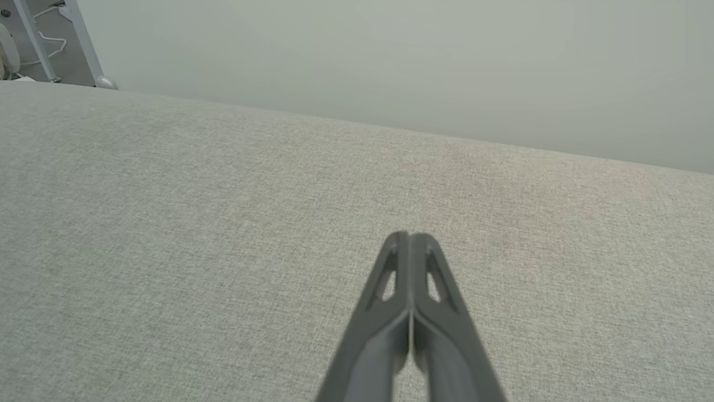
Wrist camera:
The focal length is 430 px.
How much distance separates the camera from the spot at pixel (327, 196)?
Options: 32 cm | 22 cm
Answer: 32 cm
closer one? the spot at pixel (459, 132) / the spot at pixel (162, 162)
Options: the spot at pixel (162, 162) | the spot at pixel (459, 132)
Answer: the spot at pixel (162, 162)
Work out which of the spot at pixel (661, 378) and the spot at pixel (580, 87) is closer to the camera.
Options: the spot at pixel (580, 87) | the spot at pixel (661, 378)
Answer: the spot at pixel (661, 378)
Depth-wise, the spot at pixel (653, 359) or the spot at pixel (563, 273): which comes first?
Options: the spot at pixel (563, 273) | the spot at pixel (653, 359)
Answer: the spot at pixel (653, 359)
How far is the spot at pixel (327, 196) from the spot at pixel (653, 359)?
Options: 43 cm | 23 cm
Answer: 23 cm
What is the true 3D distance from the spot at pixel (459, 132) to the spot at pixel (563, 273)?
Options: 37 cm | 24 cm | 15 cm | 10 cm
Answer: 37 cm
